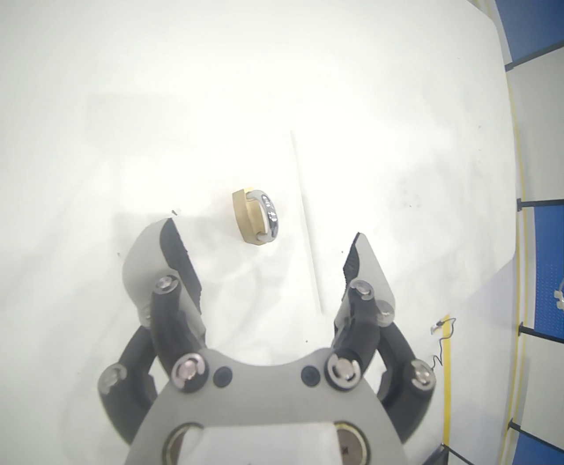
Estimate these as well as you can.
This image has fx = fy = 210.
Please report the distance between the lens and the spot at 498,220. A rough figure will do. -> Depth: 0.44 meters.
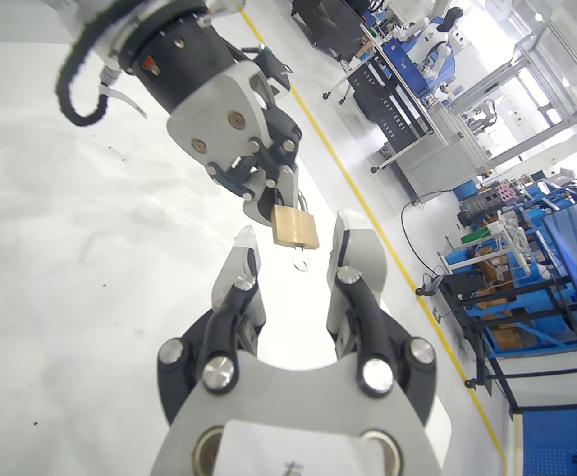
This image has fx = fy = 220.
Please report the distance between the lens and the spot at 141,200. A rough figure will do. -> Depth: 0.27 meters.
